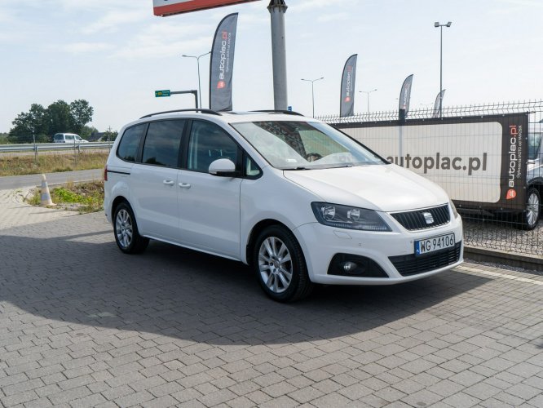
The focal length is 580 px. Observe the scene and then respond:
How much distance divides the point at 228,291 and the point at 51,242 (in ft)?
14.6

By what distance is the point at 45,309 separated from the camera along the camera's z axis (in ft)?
18.4

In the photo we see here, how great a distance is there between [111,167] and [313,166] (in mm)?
3490

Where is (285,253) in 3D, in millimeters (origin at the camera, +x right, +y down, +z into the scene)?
(133, 460, 5395)

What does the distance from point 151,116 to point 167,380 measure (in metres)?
4.56

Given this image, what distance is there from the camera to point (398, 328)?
4.79 meters

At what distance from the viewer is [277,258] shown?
5461 millimetres

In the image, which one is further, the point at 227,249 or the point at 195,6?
the point at 195,6

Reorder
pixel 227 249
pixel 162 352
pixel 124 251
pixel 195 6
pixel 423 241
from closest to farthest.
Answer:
1. pixel 162 352
2. pixel 423 241
3. pixel 227 249
4. pixel 124 251
5. pixel 195 6

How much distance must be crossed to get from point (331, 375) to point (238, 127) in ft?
10.3

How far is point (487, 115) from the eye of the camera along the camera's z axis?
8.52 m

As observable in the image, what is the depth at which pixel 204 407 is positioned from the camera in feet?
11.4

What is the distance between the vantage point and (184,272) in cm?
696

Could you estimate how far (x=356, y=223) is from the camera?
198 inches

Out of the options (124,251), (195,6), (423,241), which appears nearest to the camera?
(423,241)

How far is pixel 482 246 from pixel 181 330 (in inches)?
174

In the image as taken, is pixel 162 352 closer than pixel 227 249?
Yes

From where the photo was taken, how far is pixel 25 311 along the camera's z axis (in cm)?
558

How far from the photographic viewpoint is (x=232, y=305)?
5531 millimetres

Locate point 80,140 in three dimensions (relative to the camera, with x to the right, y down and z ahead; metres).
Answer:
(-18.40, -6.08, 55.62)

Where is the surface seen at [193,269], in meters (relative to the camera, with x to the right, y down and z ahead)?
(-0.95, 0.80, 7.06)

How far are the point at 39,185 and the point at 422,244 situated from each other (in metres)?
18.8

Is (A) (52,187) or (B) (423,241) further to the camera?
(A) (52,187)
